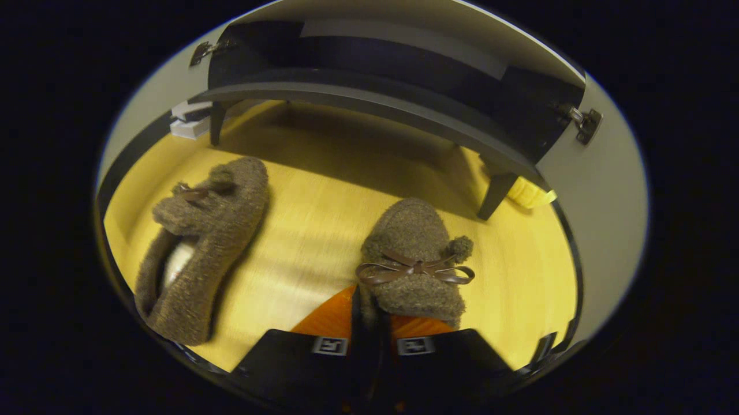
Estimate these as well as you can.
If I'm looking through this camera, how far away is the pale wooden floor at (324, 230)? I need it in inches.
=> 7.1 inches
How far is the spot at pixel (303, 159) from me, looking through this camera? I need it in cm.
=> 23.3 centimeters
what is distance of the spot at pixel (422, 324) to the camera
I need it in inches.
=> 3.3 inches
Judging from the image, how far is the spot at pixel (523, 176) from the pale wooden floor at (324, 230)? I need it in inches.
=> 9.1 inches
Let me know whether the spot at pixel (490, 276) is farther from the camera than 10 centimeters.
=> Yes
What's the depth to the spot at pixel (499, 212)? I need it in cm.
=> 28.0 centimeters
